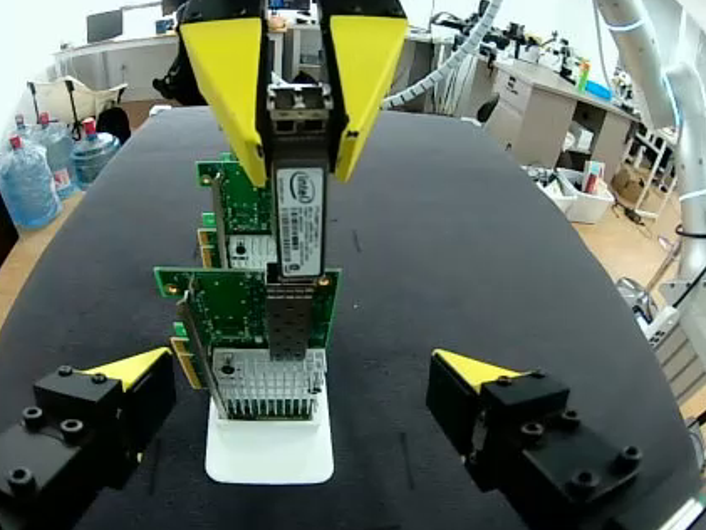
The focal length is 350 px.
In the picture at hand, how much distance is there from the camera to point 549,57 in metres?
2.281

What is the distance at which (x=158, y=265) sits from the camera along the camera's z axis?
0.308m

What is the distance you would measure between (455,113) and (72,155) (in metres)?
2.429

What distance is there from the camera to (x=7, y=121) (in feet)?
3.946

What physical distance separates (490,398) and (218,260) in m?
0.173

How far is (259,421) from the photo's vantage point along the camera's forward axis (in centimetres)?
21.2

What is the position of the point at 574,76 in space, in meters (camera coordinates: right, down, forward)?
(1.923, -1.458, 2.204)

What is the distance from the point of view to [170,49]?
227.0 centimetres

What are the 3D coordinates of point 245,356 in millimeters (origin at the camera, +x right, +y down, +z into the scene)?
(-47, 42, 150)

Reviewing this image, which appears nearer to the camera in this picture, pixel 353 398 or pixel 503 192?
pixel 353 398

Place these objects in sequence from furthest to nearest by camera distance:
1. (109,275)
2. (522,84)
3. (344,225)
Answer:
(522,84) > (344,225) > (109,275)

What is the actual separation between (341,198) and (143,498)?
372 mm

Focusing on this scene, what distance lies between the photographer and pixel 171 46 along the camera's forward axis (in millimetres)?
2252

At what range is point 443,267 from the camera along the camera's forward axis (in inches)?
14.16

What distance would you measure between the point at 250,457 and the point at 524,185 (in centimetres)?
54.2

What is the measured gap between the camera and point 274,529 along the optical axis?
6.51 inches

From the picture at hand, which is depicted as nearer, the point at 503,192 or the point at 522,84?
the point at 503,192

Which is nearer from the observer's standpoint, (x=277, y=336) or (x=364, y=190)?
(x=277, y=336)

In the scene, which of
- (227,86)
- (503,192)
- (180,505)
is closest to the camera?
(227,86)

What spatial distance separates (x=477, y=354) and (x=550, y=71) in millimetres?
2872

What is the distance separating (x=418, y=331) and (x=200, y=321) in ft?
0.680

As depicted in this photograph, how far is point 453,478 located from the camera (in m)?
0.204

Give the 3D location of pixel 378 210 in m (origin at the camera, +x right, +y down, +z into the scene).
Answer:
(0.031, -0.064, 0.417)
